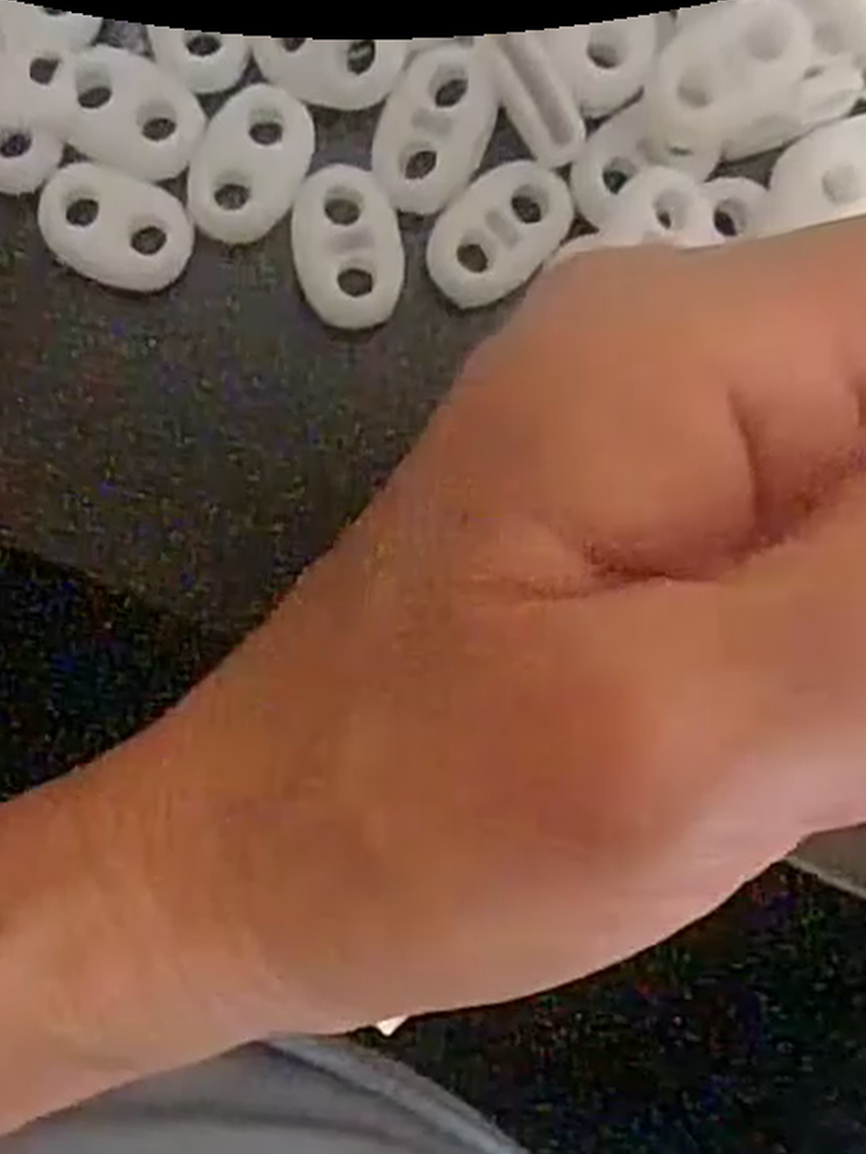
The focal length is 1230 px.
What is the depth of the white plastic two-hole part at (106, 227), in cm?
17.6
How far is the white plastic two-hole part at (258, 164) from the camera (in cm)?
17.5
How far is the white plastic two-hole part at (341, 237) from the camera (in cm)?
17.4
